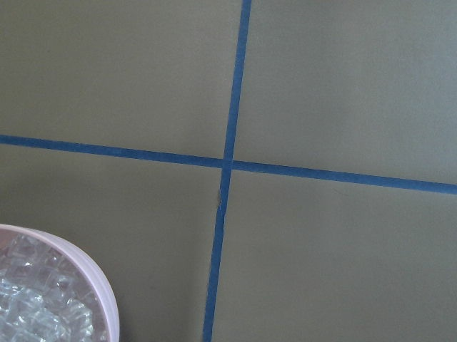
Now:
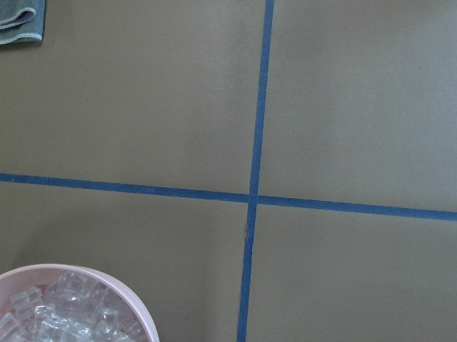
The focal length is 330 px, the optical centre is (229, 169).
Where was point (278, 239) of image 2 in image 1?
[253, 207]
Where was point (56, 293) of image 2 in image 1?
[7, 258]
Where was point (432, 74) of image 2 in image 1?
[428, 33]
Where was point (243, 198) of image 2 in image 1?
[217, 163]
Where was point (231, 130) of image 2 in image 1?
[206, 88]
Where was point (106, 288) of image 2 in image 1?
[60, 253]
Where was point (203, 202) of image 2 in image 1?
[174, 166]
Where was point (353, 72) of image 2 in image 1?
[341, 28]
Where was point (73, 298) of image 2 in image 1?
[27, 263]
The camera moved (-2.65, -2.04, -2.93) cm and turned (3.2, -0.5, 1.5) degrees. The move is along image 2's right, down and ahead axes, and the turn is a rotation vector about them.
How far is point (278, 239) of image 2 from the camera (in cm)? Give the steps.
In image 1: (253, 207)
Lens distortion: small
Corrected for the turn = (253, 207) rotated by (-3.2, 0.5, -1.5) degrees = (257, 225)
Disparity in x = 257 - 278 = -21 px
Pixels from centre = 257 - 229 = 28 px
Depth = (focal length * move right - pixels from centre * move ahead) / disparity = (330 * (-2.65) - 28 * (-2.93)) / (-21) = (-874.5 - (-82.04)) / (-21) = -792.46 / (-21) = 37.7 cm
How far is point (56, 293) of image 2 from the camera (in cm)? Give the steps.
In image 1: (7, 258)
Lens distortion: small
Corrected for the turn = (7, 258) rotated by (-3.2, 0.5, -1.5) degrees = (10, 283)
Disparity in x = 10 - 56 = -46 px
Pixels from centre = 10 - 229 = -219 px
Depth = (focal length * move right - pixels from centre * move ahead) / disparity = (330 * (-2.65) - (-219) * (-2.93)) / (-46) = (-874.5 - 641.67) / (-46) = -1516.17 / (-46) = 33.0 cm
